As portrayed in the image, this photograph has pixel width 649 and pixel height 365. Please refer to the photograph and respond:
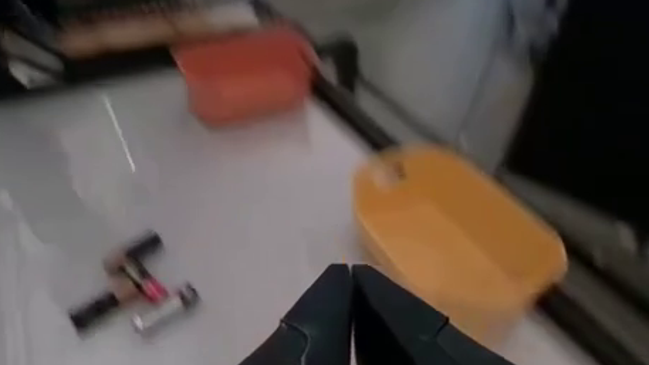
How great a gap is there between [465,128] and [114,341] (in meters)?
1.975

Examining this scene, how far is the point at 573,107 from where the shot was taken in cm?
144.5

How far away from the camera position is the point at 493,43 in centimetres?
284.0

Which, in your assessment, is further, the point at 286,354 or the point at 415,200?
the point at 415,200

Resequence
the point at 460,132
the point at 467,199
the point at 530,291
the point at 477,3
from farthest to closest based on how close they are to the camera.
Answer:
the point at 477,3
the point at 460,132
the point at 467,199
the point at 530,291

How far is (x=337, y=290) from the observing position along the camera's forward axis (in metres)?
0.088

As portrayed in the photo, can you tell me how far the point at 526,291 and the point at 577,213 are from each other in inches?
58.94

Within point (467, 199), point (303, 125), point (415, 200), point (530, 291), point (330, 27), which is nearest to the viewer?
point (530, 291)

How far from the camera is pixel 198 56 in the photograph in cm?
55.8

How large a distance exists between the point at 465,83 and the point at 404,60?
1.210 ft

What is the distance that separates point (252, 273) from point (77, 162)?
237 mm

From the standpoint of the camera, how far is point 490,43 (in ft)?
9.313

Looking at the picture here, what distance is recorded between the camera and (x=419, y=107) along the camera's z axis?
222.7cm

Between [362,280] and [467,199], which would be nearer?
[362,280]

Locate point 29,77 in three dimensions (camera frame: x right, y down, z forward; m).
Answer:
(-0.363, -0.129, 0.552)

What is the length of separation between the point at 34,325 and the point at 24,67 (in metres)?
0.376

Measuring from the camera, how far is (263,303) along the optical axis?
1.124 ft

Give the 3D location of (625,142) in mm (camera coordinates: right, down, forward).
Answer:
(888, -115, 1400)

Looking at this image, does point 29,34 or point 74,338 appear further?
point 29,34

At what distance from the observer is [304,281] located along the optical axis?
36.1cm

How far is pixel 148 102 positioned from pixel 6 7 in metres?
0.179

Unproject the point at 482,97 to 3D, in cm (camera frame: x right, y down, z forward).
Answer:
(77.1, -41.5, 232.3)

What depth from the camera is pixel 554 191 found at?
1.621m
